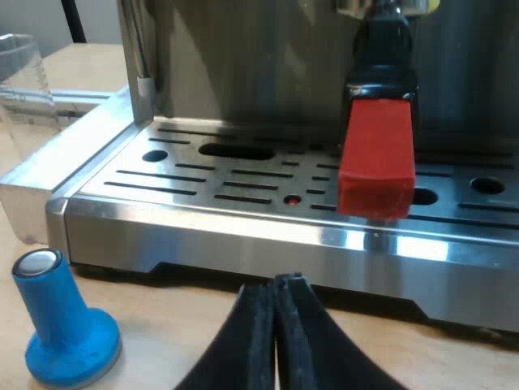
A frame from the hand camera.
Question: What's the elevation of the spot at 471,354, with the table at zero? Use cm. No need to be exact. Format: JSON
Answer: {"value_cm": 0}

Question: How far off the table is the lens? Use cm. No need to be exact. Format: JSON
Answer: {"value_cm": 22}

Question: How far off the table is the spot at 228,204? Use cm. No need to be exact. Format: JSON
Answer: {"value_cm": 6}

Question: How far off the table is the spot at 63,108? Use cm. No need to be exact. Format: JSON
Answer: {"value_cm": 2}

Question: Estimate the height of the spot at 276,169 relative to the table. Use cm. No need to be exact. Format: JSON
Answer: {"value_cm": 6}

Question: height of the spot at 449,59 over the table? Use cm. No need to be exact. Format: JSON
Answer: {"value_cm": 11}

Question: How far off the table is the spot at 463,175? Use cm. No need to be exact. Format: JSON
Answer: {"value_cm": 6}

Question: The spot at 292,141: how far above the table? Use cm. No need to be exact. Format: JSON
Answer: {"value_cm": 6}

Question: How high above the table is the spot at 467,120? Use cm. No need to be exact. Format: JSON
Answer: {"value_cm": 7}

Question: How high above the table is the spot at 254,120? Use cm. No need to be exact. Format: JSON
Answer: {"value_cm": 6}

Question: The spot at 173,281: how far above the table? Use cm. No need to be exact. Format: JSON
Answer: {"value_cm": 0}

